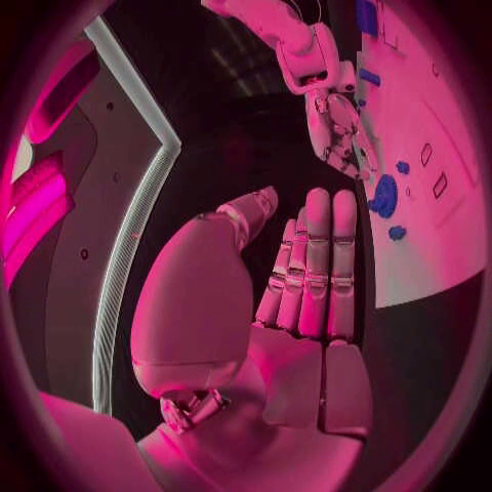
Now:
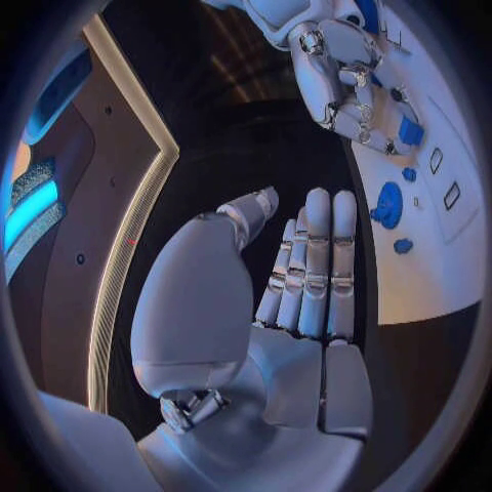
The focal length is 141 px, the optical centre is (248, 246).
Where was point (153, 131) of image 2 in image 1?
[154, 126]
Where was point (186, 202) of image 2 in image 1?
[188, 195]
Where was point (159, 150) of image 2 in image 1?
[161, 144]
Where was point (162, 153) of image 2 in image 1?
[164, 147]
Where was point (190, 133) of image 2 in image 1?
[191, 128]
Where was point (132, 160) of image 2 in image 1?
[134, 155]
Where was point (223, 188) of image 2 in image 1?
[226, 181]
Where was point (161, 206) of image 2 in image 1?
[164, 200]
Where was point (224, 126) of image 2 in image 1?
[226, 120]
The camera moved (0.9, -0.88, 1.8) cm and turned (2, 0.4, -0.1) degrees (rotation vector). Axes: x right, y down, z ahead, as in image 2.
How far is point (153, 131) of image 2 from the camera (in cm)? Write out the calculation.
Same point in image 1: (154, 126)
Lens distortion: too large to triangulate
Depth ≈ 124.8 cm
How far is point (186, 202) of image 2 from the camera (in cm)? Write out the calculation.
Same point in image 1: (188, 195)
Lens distortion: too large to triangulate
Depth ≈ 100.2 cm
